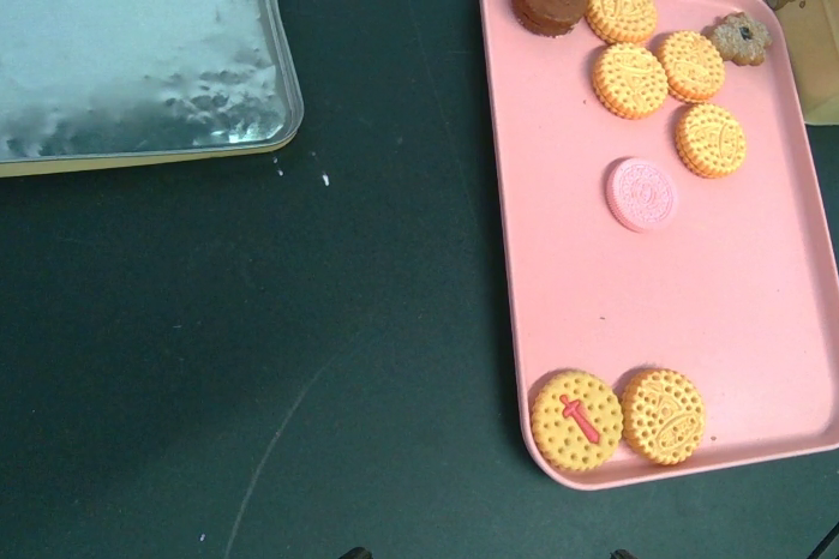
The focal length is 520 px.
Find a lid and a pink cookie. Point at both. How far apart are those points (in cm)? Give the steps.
Lid: pixel (136, 77), depth ≈ 22.9 cm
Pink cookie: pixel (641, 186), depth ≈ 29.9 cm
Offset across the image ≈ 24.6 cm
Depth offset = 29.9 - 22.9 = 7.0 cm
Straight-line distance = √(offset across the image² + depth offset²) = √(24.6² + 7.0²) = 25.6 cm
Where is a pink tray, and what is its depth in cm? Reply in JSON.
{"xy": [705, 299], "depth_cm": 30.2}
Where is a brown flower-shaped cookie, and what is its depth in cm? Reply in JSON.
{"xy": [739, 36], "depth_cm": 34.4}
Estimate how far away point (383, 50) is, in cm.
27.4
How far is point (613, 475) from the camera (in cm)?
25.7
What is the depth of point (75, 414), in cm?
20.2
